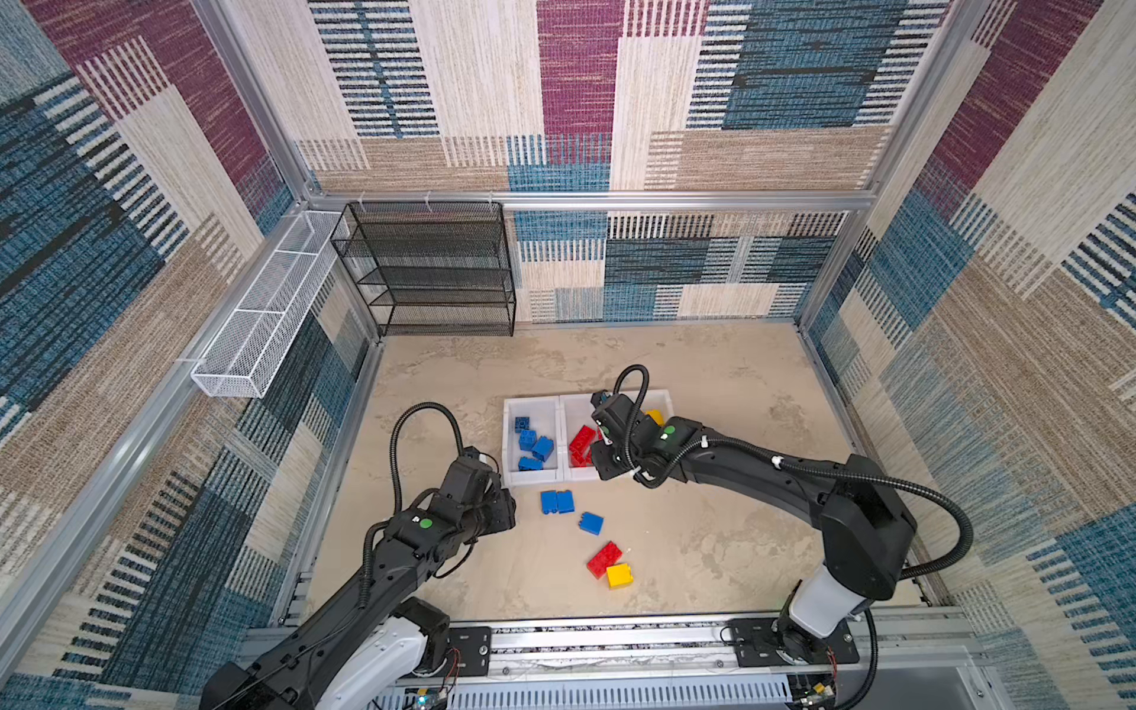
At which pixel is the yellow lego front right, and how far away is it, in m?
(620, 574), 0.806 m
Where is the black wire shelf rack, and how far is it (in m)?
(422, 268), 1.114 m
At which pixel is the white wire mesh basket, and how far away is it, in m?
(253, 342), 0.738 m
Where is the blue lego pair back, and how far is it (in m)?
(558, 503), 0.897 m
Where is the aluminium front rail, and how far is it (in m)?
(932, 650), 0.755 m
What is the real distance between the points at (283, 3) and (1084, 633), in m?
1.464
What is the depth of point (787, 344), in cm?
119.1
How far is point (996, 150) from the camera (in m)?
0.690
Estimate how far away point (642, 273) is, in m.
1.152
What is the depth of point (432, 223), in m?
1.023
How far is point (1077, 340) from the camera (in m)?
0.586
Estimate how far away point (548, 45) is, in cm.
74.8
